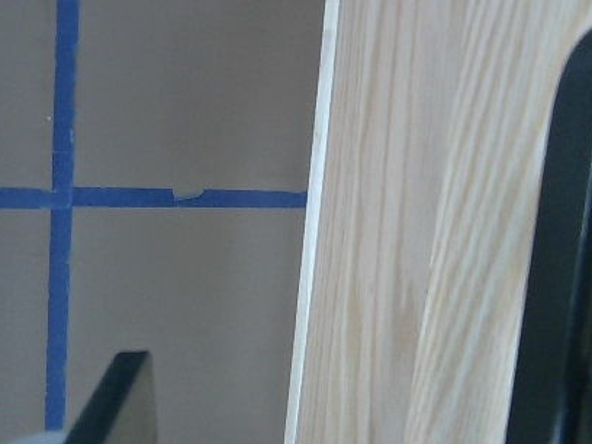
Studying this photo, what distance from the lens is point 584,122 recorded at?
13.1cm

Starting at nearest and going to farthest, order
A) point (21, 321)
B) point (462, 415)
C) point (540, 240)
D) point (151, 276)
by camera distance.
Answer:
point (540, 240), point (462, 415), point (21, 321), point (151, 276)

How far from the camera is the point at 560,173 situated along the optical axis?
136 mm

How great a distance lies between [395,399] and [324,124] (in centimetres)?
14.6

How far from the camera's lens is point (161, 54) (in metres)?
0.330

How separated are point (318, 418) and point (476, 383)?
0.543 feet

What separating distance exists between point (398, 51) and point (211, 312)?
0.174m

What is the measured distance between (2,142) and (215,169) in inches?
4.04

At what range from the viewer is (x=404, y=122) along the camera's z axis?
0.973 feet

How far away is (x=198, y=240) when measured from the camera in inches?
14.27

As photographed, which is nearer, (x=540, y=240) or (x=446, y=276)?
(x=540, y=240)

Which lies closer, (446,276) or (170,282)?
(446,276)

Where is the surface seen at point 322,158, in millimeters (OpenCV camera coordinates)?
(14, -34, 366)

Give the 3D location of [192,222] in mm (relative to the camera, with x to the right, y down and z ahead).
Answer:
(-55, 0, 358)

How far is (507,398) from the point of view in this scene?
0.703 ft

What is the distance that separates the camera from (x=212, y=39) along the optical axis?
1.108ft

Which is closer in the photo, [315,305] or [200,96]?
[200,96]

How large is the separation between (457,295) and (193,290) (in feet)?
0.573

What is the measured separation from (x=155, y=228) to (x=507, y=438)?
0.239 m

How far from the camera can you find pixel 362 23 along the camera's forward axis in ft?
1.065

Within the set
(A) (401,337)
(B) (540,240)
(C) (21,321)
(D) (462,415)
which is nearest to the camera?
(B) (540,240)

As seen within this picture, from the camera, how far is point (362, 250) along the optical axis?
0.332 metres

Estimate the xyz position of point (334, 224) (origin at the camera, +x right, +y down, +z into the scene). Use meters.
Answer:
(0.020, 0.001, 0.356)
